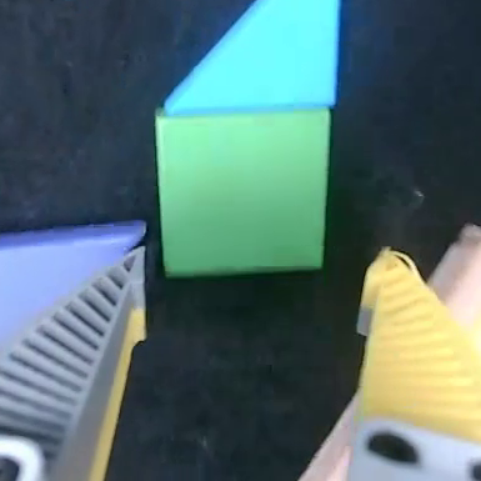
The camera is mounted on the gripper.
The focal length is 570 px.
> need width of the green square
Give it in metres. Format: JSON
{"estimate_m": 0.035}
